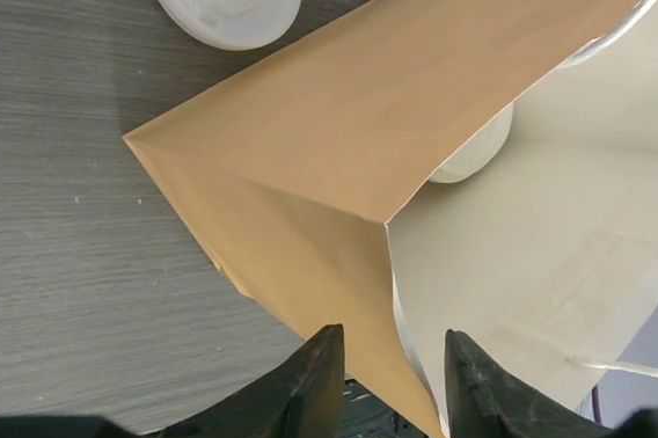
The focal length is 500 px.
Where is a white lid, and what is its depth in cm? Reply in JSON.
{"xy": [232, 23], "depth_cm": 29.4}
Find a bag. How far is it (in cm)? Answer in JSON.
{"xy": [532, 255], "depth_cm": 26.4}
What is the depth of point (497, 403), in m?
0.089
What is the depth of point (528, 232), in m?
0.279
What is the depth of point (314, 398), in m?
0.101
